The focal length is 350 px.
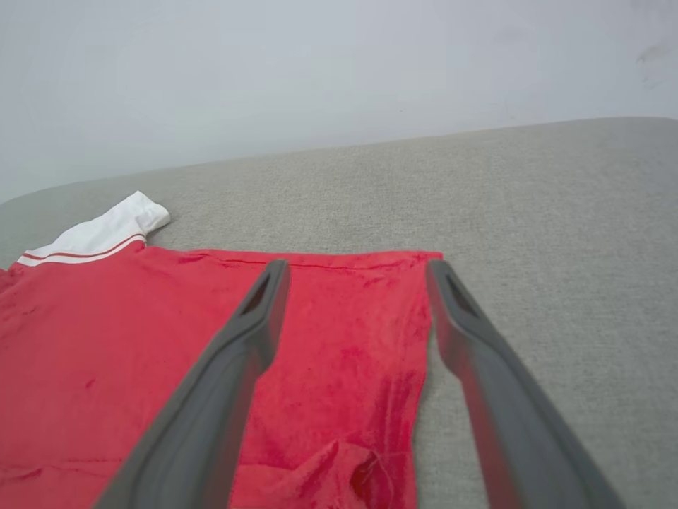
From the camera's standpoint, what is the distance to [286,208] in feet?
1.157

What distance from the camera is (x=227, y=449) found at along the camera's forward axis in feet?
0.212

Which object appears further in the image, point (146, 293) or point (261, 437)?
point (146, 293)

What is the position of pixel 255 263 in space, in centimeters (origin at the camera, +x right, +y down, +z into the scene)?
(-7.0, 0.7, 29.3)

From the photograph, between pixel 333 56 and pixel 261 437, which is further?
pixel 333 56

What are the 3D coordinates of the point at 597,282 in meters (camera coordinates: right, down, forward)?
(0.171, 0.019, 0.219)

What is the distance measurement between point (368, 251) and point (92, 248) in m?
0.294

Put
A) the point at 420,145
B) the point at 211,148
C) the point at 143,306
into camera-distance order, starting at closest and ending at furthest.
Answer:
the point at 143,306 → the point at 420,145 → the point at 211,148

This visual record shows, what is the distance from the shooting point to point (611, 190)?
0.279m

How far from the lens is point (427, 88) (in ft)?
1.772

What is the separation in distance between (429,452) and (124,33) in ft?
2.373

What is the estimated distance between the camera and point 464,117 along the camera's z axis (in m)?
0.562

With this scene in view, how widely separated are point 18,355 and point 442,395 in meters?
0.328

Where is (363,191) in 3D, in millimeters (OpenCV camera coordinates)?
(25, -64, 350)

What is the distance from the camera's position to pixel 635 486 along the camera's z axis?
146 mm

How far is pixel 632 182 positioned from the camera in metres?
0.282

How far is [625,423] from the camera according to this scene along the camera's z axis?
0.535 feet

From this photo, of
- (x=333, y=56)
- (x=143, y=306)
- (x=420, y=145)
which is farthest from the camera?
(x=333, y=56)

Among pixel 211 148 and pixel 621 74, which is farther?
pixel 211 148

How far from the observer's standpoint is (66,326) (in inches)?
11.44

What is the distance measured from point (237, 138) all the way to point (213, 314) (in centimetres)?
48.6

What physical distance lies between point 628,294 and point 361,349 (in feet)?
0.571

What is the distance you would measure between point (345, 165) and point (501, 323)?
0.852 feet
